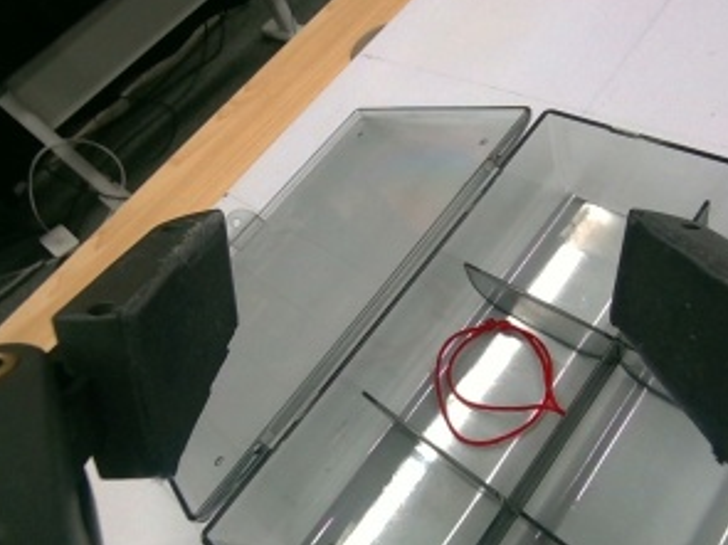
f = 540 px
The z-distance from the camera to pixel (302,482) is 7.3 inches.
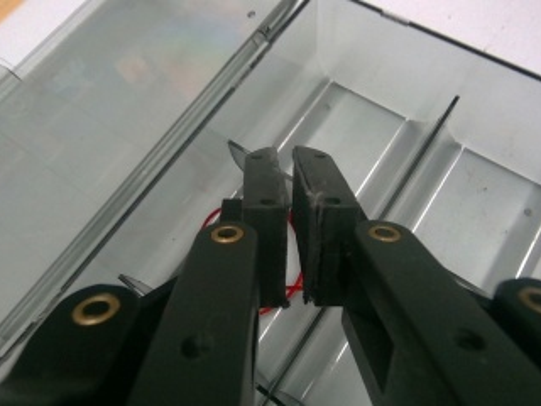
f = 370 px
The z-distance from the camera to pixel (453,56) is 4.8 inches.
